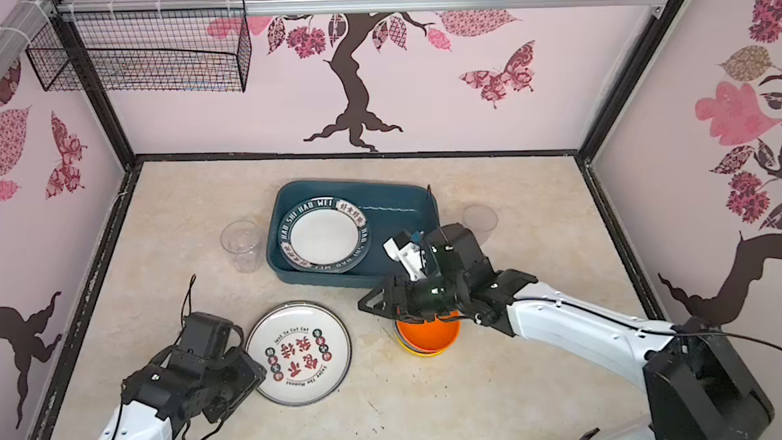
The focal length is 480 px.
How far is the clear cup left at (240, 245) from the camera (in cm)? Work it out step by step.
Edge pixels: (240, 219), (240, 271)
Real size ≈ 11.2 cm
Size in the image = 271 - 219 = 52 px
Depth = focal length · real size / size in the image = 480 · 11.2 / 52 = 103.4 cm
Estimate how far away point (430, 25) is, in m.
1.02
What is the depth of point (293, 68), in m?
1.09
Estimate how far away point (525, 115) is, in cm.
119.6
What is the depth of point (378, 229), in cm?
106.5
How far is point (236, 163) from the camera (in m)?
1.24
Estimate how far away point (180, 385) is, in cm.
58.4
